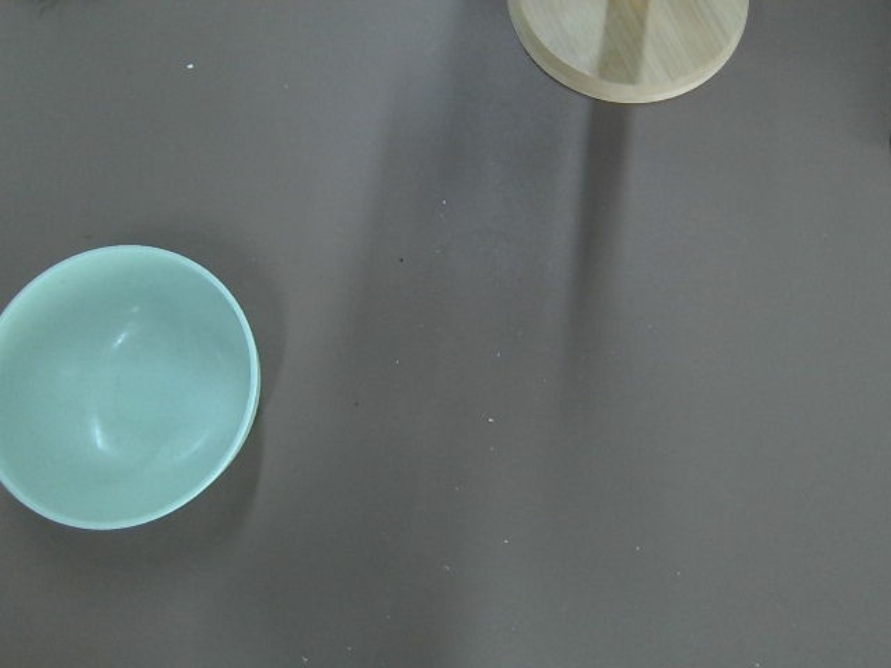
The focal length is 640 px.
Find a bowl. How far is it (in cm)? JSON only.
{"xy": [131, 365], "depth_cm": 35.7}
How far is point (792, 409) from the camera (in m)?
0.359
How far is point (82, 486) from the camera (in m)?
0.324
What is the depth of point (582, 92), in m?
0.398
